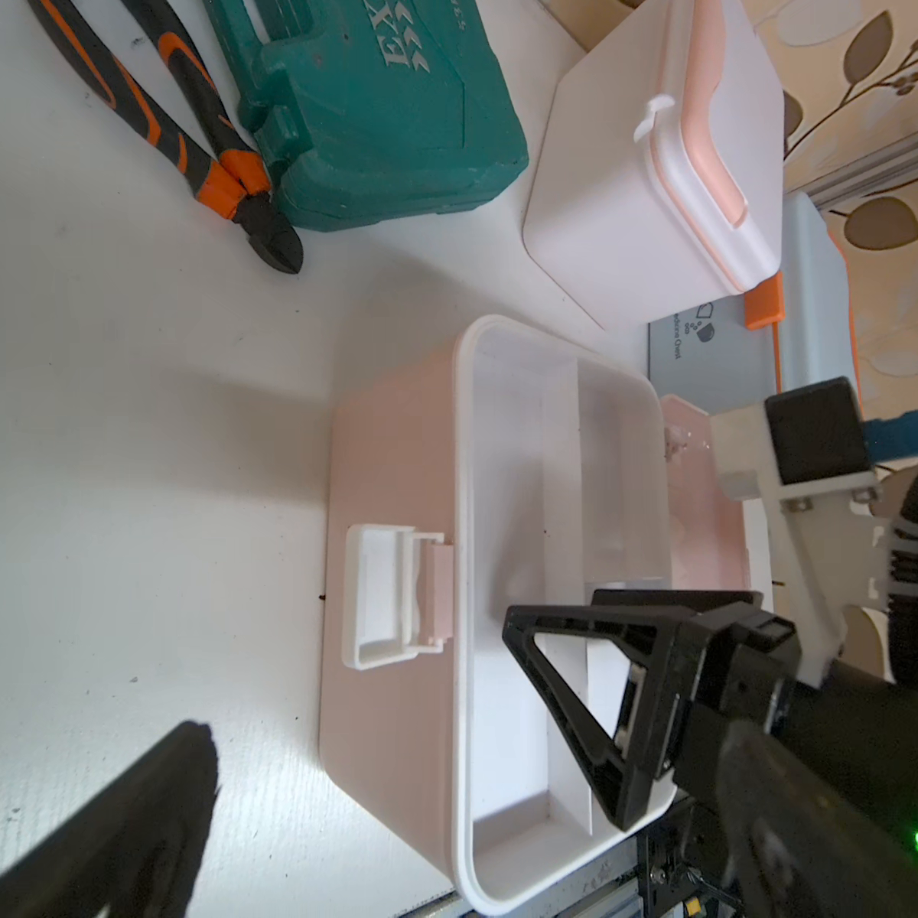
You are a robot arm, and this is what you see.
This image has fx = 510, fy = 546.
- Operator check: the dark green case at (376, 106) left or right of TCP? Tell me briefly.
- For the dark green case, it's left.
- Based on the hand-eye camera, up or down to aim at the dark green case? Tell me briefly.
- I'd say up.
- How far must you still advance to be level with the dark green case? Tell me briefly.
- 27.6 cm ahead.
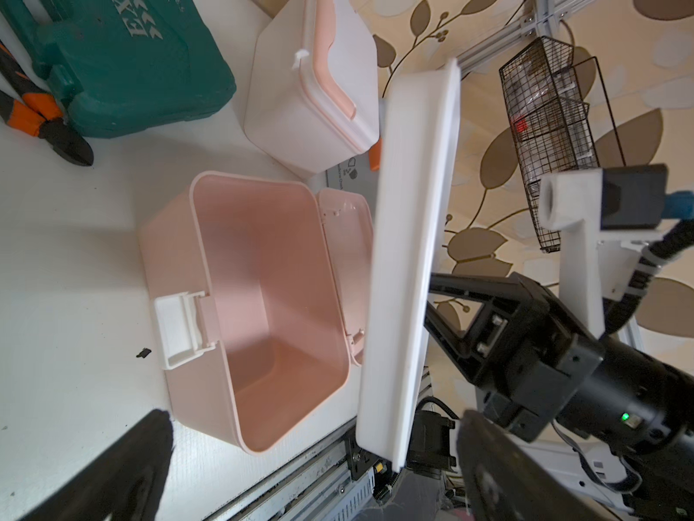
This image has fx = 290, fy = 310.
- Operator check: the pink lid at (332, 198) left or right of TCP? Tell me briefly.
- For the pink lid at (332, 198), it's right.
- How far must you still advance to be level with the pink lid at (332, 198)? Tell me briefly.
- 28.4 cm ahead.
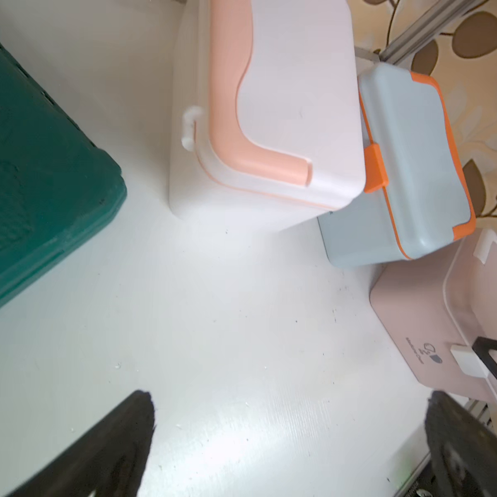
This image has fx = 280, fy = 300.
- Operator check: the dark green case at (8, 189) left or right of TCP? Tell me briefly.
- For the dark green case, it's left.
- How far must you still advance to be level with the dark green case? Tell me briefly.
- 12.6 cm ahead.
